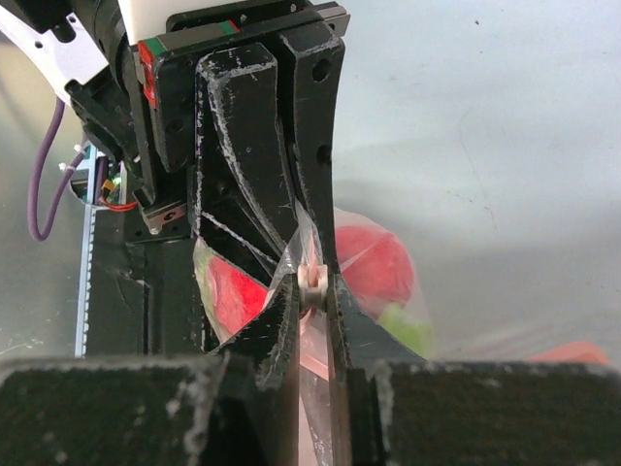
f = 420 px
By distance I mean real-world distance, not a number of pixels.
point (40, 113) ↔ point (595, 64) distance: 71.7 centimeters
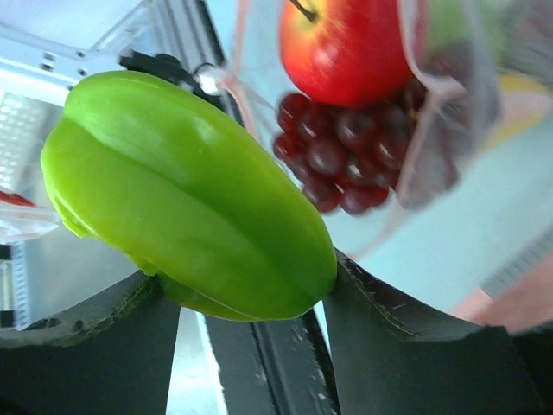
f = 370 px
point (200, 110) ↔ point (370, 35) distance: 12.7 centimeters
